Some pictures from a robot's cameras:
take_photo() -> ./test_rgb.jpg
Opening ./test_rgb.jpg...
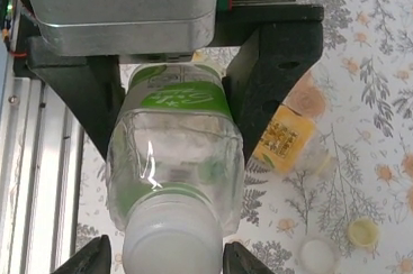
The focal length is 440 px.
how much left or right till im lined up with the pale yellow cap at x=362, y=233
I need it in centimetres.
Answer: Right 20.6 cm
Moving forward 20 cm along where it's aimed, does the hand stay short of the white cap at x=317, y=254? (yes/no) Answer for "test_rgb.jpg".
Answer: No
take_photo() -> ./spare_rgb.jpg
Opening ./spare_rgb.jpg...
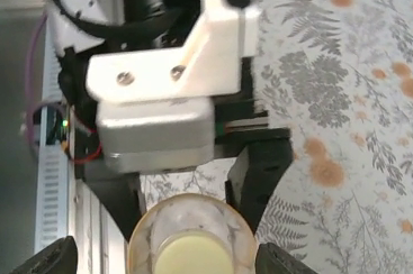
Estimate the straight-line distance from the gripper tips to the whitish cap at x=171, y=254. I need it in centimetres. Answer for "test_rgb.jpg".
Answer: 1.0 cm
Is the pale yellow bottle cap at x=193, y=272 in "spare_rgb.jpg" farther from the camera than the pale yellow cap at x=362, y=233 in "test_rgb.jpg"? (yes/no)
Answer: No
